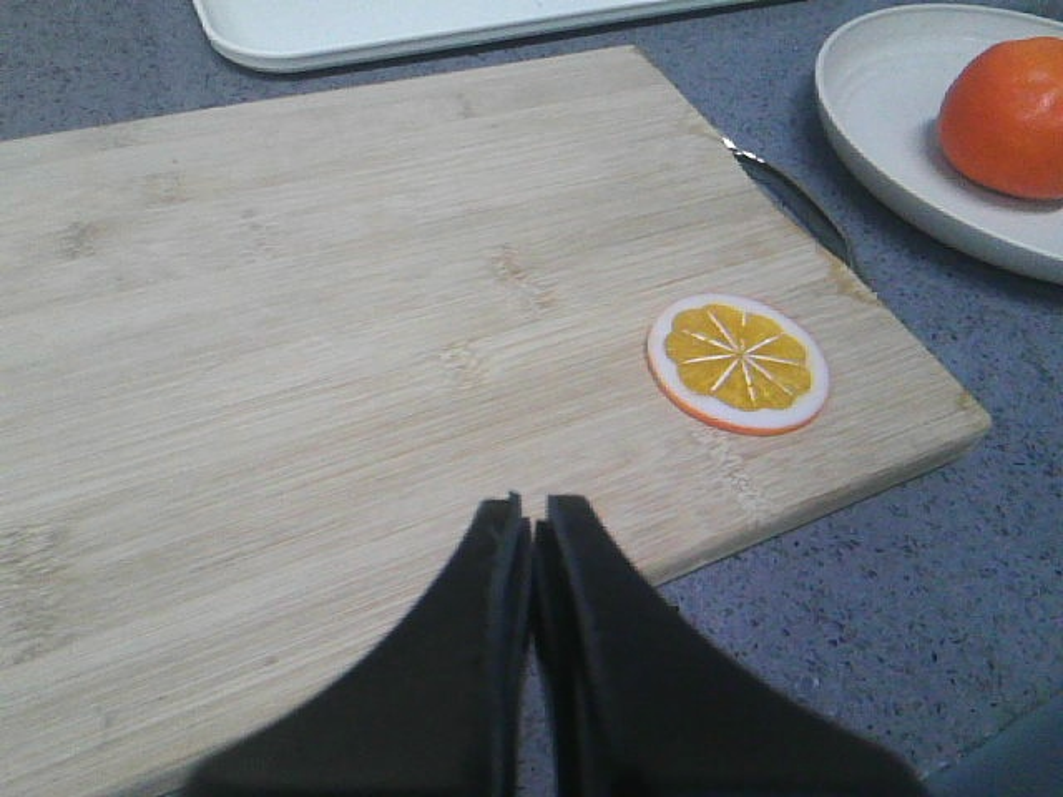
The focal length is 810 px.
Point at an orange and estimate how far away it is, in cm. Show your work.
Location: (1002, 108)
Endpoints: (999, 44), (999, 191)
Span in pixels = 191 - 44 = 147 px
True span: about 6.3 cm
Depth = focal length * true span / span in pixels = 810 * 6.3 / 147 = 34.7 cm
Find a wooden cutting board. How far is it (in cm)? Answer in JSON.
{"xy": [308, 324], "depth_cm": 26.1}
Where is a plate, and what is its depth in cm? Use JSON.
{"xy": [887, 67], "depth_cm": 42.0}
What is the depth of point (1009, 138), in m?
0.341
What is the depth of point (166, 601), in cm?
20.0
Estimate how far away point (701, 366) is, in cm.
25.9
